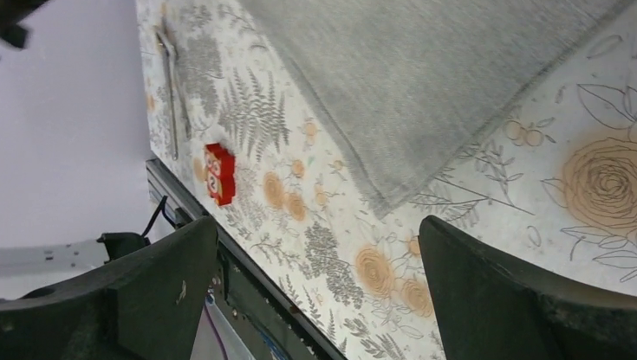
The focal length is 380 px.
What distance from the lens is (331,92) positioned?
286 mm

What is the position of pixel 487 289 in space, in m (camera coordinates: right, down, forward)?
(0.040, 0.026, 0.089)

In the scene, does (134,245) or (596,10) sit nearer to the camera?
(596,10)

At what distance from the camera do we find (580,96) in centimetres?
15.9

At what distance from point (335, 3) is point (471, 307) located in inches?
9.11

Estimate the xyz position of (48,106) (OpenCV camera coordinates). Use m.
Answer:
(-0.482, -0.132, 0.663)

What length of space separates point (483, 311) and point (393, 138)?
165 mm

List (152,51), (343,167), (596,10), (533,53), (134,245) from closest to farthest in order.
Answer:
1. (596,10)
2. (533,53)
3. (343,167)
4. (134,245)
5. (152,51)

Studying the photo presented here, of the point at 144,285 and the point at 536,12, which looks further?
the point at 536,12

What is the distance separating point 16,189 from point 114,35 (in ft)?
1.10

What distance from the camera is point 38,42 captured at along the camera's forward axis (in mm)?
621

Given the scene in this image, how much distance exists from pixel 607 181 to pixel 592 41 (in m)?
0.06

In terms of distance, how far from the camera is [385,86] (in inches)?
9.57

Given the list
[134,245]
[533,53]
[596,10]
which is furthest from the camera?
[134,245]

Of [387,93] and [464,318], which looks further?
[387,93]

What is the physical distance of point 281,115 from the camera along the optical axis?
13.74 inches

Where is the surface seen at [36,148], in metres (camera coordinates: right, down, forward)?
(-0.512, -0.058, 0.676)

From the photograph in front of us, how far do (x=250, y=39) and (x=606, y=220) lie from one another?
31.9 centimetres

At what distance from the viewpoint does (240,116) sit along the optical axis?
0.42 metres

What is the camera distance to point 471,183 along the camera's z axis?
20.9 centimetres

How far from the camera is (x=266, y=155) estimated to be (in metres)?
0.39

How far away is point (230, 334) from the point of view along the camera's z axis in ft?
1.91

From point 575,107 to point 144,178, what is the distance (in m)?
0.83
